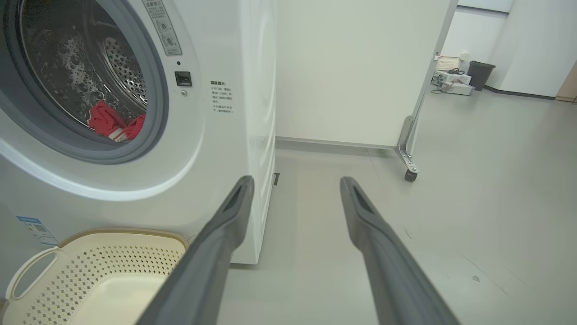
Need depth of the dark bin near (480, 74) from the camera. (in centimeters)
Around 231.6 centimeters.
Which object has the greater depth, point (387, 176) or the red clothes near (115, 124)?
Point (387, 176), it's more distant.
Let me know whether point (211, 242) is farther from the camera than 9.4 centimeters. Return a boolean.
false
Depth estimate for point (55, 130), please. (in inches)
Around 15.0 inches.
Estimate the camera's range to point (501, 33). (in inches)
Close to 89.0 inches.
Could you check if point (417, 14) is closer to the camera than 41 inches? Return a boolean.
true
